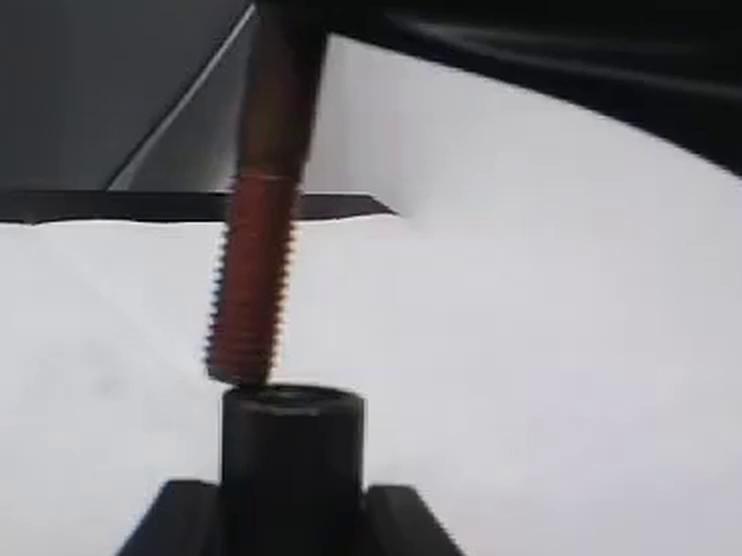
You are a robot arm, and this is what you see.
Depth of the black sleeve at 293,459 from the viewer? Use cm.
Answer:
10.7 centimetres
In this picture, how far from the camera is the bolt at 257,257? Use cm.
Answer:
11.6 centimetres
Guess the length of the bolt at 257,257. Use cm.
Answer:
4.2 centimetres
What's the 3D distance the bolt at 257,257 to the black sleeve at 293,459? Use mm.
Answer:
24 millimetres
